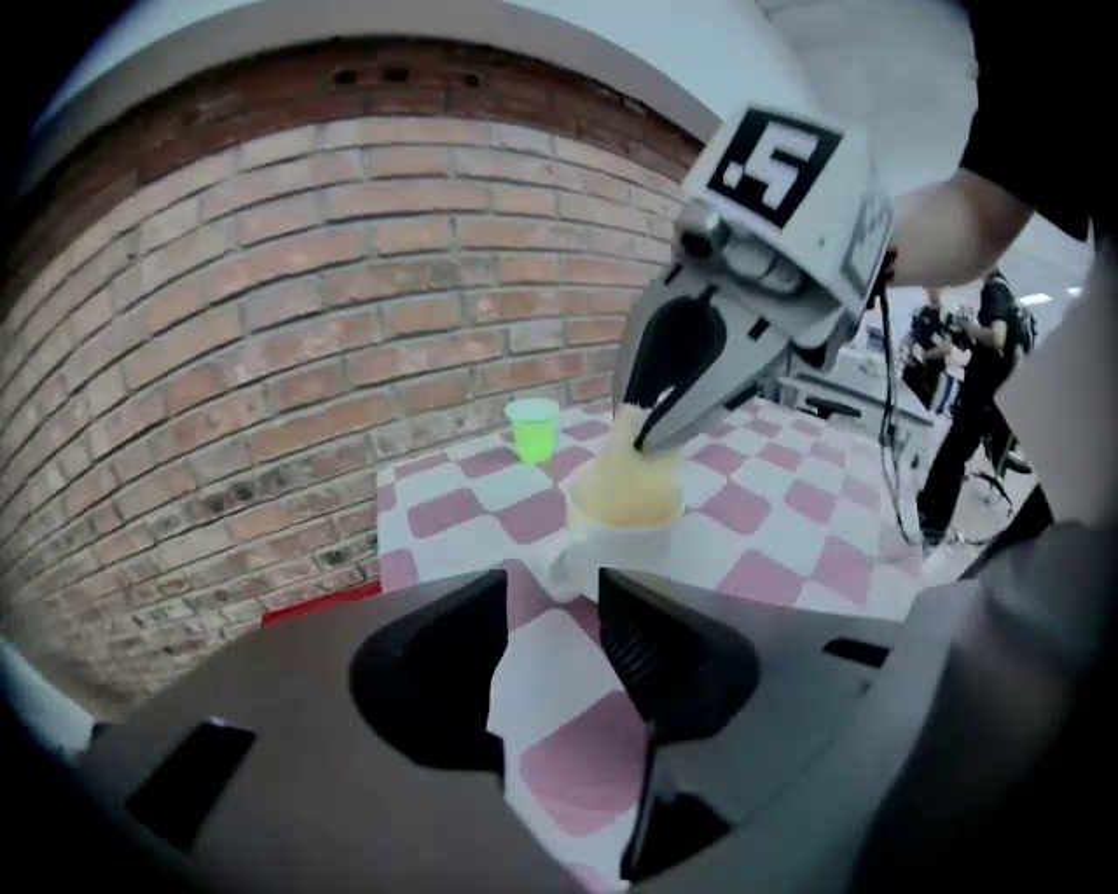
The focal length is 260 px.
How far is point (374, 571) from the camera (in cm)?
43.8
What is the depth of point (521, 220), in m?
0.354
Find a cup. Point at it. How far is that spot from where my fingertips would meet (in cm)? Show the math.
Where the fingertips would meet: pixel (576, 566), depth ≈ 11.0 cm
Cup: pixel (533, 418), depth ≈ 37.3 cm
Forward = object depth - fingertip depth = 37.3 - 11.0 = 26.3 cm
Right of the fingertips ≈ -4.3 cm
Down from the fingertips ≈ -9.2 cm
Distance = √(forward² + right² + down²) = √(26.3² + (-4.3)² + (-9.2)²) = 28.2 cm
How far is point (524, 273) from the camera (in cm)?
39.6
